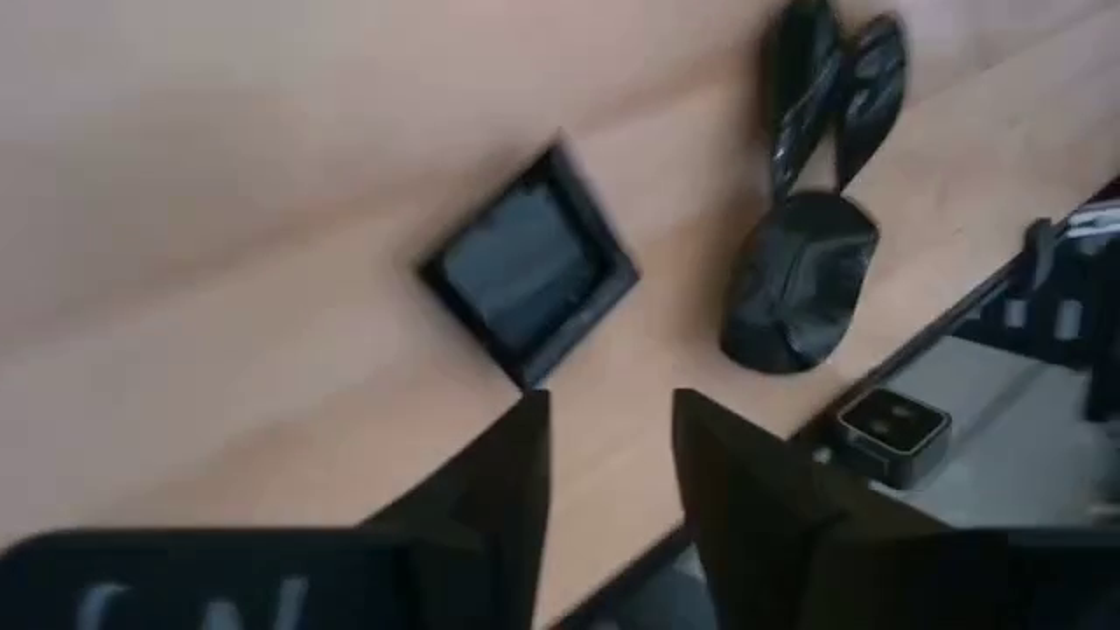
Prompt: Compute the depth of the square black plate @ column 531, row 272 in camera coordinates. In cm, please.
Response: 19.1 cm

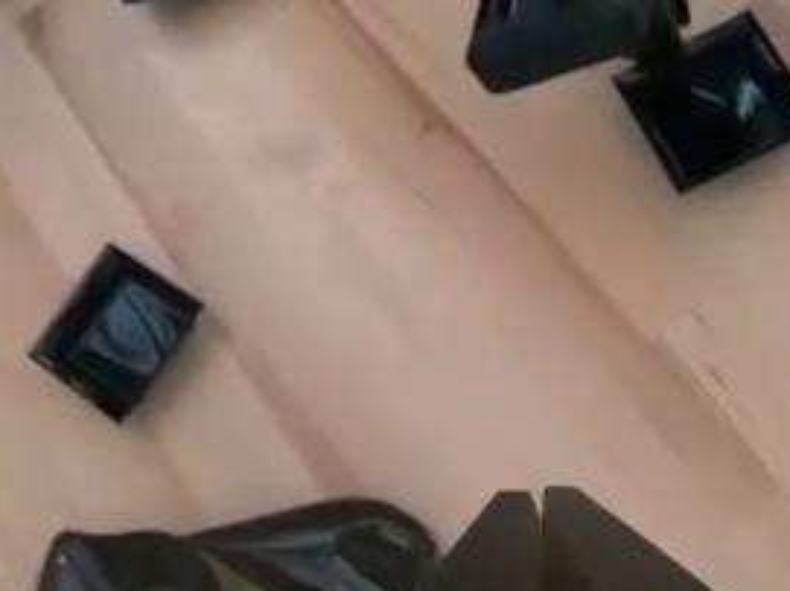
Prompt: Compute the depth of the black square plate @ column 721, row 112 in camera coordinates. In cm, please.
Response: 37.9 cm

